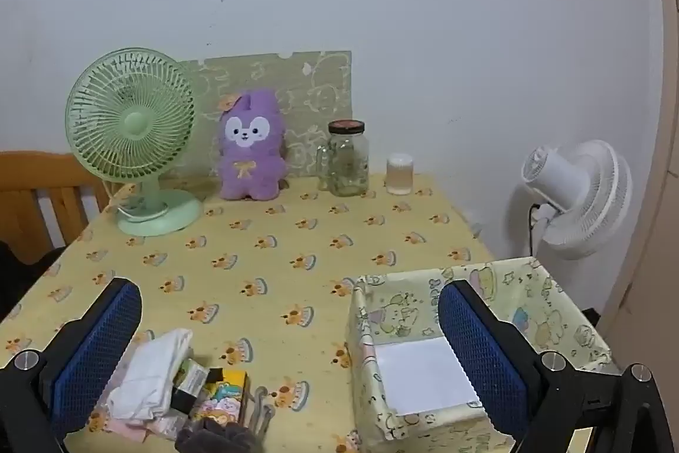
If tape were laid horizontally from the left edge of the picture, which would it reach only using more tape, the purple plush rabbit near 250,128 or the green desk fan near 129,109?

The purple plush rabbit.

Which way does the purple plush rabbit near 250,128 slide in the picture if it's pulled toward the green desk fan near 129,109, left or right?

Left.

